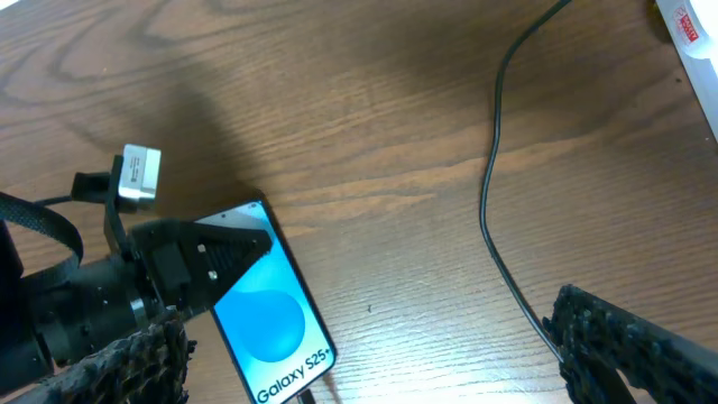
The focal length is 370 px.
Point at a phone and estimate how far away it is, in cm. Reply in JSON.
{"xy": [273, 329], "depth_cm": 30.8}
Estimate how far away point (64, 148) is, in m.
0.39
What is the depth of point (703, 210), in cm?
25.9
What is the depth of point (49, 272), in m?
0.22
